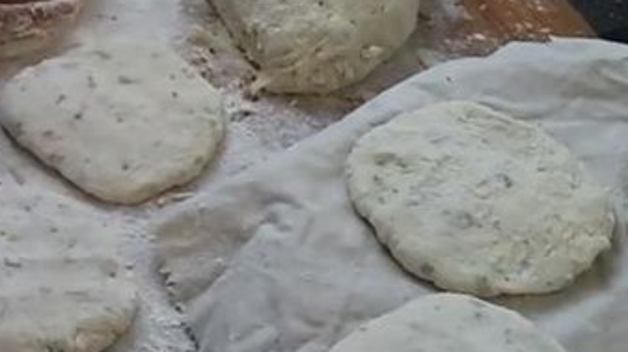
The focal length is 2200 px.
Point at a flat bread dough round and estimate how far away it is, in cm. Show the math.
Location: (477, 200)
Edge pixels: (349, 157), (608, 243)
Size in pixels = √((608 − 349)² + (243 − 157)²) = 273 px
Real size ≈ 13.6 cm
Distance = focal length × real size / size in pixels = 2200 × 13.6 / 273 = 109.6 cm
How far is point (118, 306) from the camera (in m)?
1.06
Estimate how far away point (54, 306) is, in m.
1.05
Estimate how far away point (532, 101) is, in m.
1.16
